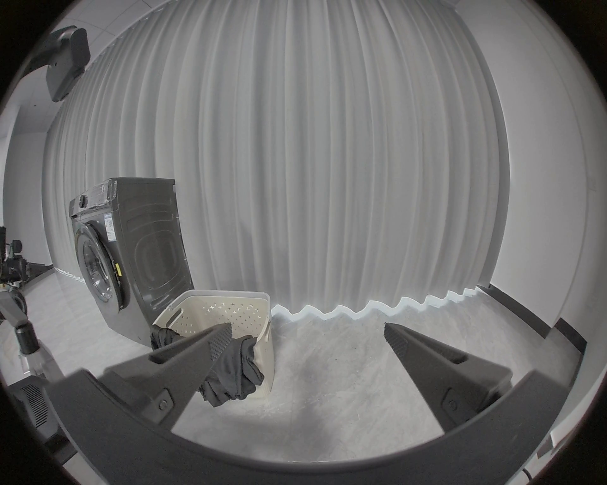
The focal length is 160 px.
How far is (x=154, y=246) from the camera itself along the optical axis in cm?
61.5

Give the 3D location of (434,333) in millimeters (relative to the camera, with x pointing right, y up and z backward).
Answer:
(749, -522, -710)

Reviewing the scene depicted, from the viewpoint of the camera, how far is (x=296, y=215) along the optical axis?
2.604 feet

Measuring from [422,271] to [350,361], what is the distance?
699 mm

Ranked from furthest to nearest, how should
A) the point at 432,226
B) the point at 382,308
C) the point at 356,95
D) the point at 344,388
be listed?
the point at 382,308
the point at 432,226
the point at 356,95
the point at 344,388

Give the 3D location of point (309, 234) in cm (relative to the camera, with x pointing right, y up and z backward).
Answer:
(3.0, 4.2, -85.2)

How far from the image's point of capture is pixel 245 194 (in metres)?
0.776

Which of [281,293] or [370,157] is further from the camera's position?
[281,293]

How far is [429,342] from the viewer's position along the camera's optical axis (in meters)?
0.065

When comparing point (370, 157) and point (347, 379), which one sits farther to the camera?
point (370, 157)

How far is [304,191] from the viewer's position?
78.7 cm

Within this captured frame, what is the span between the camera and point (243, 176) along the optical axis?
0.752m

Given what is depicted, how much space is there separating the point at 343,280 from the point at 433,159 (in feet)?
2.849

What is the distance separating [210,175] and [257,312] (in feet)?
2.284

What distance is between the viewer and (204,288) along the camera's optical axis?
957 millimetres

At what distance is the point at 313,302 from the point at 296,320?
0.506ft

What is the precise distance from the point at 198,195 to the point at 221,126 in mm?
401

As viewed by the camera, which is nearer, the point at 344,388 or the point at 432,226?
the point at 344,388

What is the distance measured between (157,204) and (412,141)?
1316 millimetres

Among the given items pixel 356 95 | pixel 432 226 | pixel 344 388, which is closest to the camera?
pixel 344 388

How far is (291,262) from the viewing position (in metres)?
0.846

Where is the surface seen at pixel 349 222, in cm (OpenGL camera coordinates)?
(23.2, 10.3, -82.4)

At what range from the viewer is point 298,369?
24.17 inches
